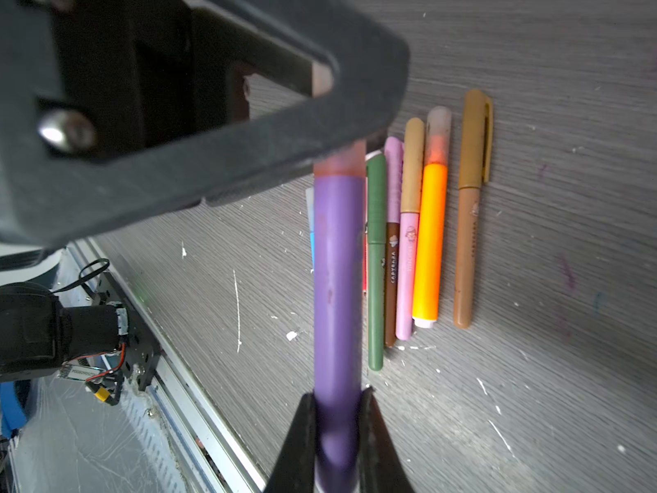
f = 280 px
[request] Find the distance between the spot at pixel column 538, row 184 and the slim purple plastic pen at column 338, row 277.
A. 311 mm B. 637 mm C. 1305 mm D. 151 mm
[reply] D. 151 mm
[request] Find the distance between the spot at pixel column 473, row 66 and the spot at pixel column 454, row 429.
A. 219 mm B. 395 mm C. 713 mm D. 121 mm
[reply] A. 219 mm
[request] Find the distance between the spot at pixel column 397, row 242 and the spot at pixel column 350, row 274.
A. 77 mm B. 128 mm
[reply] B. 128 mm
